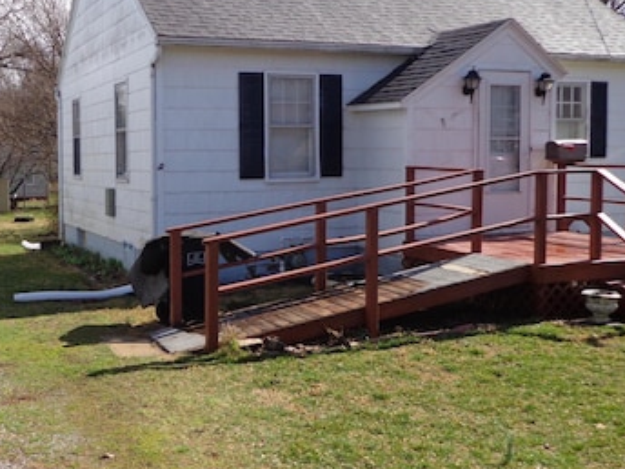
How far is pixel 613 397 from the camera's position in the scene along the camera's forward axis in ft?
20.8

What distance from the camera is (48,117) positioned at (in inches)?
1042

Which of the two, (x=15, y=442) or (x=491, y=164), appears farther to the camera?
(x=491, y=164)

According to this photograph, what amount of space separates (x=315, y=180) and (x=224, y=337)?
15.3ft

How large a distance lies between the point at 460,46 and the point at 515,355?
5652 millimetres

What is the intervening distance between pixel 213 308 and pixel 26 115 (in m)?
22.7

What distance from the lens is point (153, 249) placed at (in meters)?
9.44

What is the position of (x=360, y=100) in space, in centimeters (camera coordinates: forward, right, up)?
(1227, 67, 188)

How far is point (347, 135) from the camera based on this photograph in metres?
12.4

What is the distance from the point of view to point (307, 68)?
1205 cm

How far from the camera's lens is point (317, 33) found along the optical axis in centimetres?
1206

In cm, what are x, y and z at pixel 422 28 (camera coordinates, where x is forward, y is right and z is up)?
(1309, 163, 309)

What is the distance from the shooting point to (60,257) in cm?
1574

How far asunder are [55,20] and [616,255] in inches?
900

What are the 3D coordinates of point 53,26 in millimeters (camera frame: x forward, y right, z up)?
(27744, -8506, 6851)

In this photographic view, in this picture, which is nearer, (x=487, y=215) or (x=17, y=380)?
(x=17, y=380)

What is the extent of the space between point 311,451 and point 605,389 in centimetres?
243

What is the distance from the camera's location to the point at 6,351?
8.16 metres

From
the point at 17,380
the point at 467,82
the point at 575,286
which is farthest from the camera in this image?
the point at 467,82

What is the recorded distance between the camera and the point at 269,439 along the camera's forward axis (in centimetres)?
551

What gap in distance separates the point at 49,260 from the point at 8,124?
1626 centimetres

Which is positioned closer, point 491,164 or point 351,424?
point 351,424

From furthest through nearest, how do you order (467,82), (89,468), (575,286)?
(467,82) > (575,286) > (89,468)
